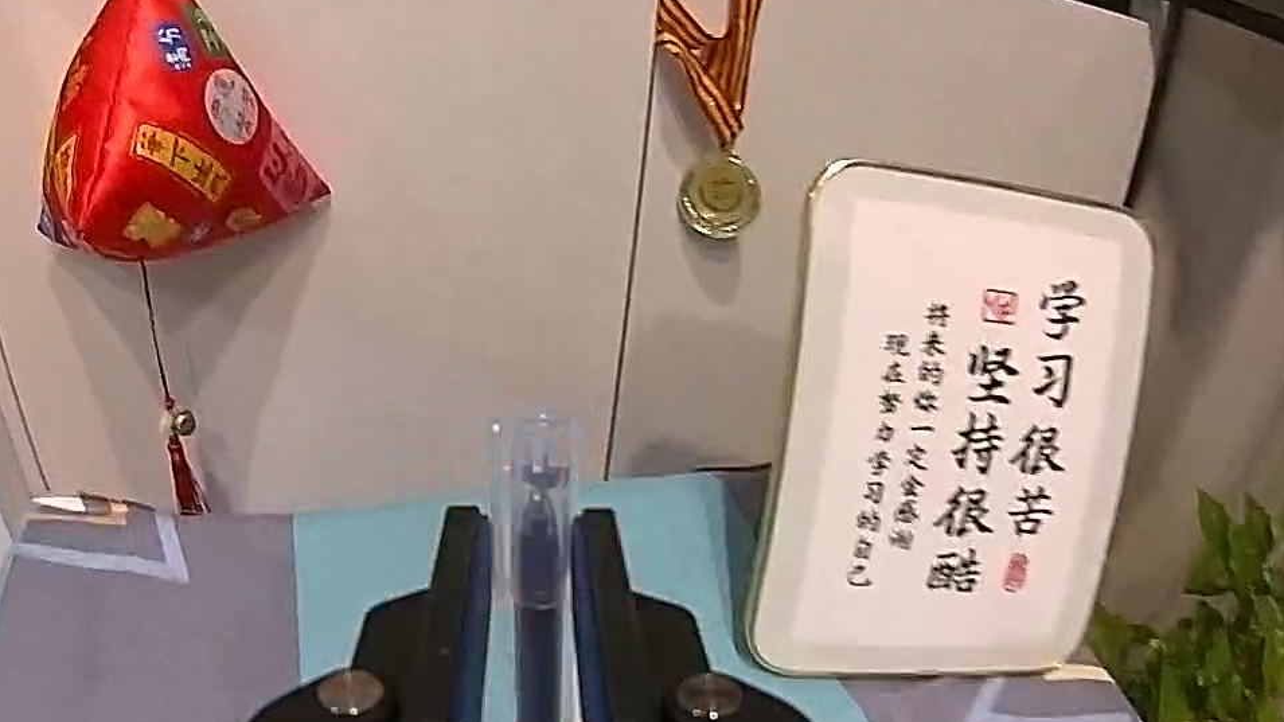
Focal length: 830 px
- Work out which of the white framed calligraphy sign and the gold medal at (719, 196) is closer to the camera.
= white framed calligraphy sign
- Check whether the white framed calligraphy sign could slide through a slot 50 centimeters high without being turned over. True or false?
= True
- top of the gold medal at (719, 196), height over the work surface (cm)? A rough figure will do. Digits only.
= 13
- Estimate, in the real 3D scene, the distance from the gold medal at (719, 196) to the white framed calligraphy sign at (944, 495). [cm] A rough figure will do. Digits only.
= 32
